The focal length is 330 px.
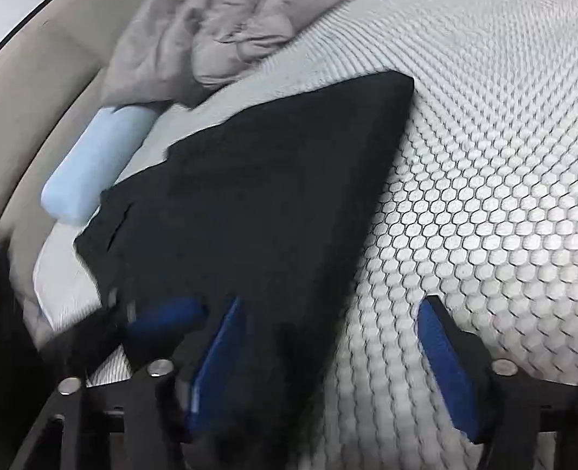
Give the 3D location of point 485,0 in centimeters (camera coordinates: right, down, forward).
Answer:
(21.2, -26.0, 25.2)

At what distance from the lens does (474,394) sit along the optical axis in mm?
63

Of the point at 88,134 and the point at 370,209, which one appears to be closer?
the point at 370,209

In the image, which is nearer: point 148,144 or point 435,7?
point 435,7

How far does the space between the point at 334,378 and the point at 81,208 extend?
802 millimetres

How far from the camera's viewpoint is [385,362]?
5.73 inches

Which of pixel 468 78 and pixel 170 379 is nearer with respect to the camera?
pixel 170 379

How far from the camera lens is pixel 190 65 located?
65.5 cm

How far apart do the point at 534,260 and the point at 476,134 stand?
96 millimetres

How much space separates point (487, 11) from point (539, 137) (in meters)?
0.204

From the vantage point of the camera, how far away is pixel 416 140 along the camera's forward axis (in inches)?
8.23

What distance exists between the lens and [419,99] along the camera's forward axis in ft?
0.755

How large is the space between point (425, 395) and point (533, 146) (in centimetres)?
14.7

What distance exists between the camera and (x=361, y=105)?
0.217m

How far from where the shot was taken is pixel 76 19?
3.167 ft

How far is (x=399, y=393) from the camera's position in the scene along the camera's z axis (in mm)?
132

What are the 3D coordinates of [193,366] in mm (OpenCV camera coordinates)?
(-26, 34, 80)
